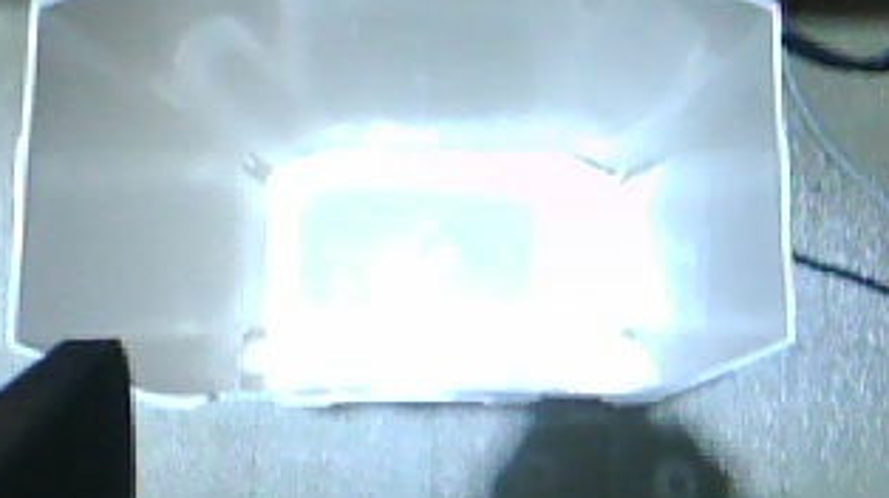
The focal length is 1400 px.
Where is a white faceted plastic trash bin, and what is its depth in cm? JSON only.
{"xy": [329, 174], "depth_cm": 107.0}
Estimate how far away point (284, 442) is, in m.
1.06
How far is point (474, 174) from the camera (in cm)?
107.5
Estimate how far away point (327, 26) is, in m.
0.78
